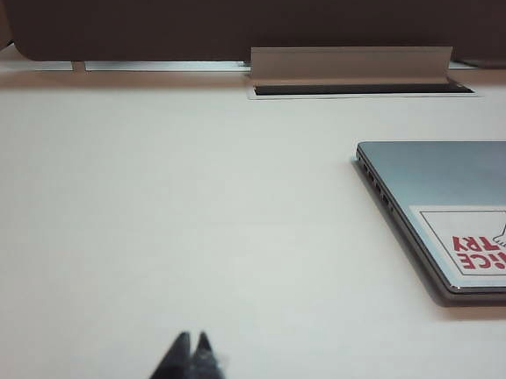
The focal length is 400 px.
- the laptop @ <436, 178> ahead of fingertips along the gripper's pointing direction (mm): 288
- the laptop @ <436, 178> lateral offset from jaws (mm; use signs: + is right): 207
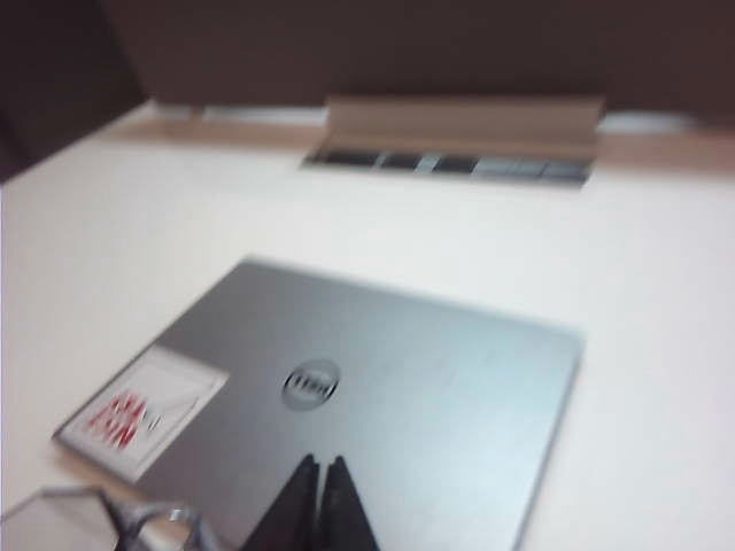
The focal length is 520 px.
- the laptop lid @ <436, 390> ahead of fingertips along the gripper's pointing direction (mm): 194
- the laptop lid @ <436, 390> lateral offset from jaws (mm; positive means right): 47
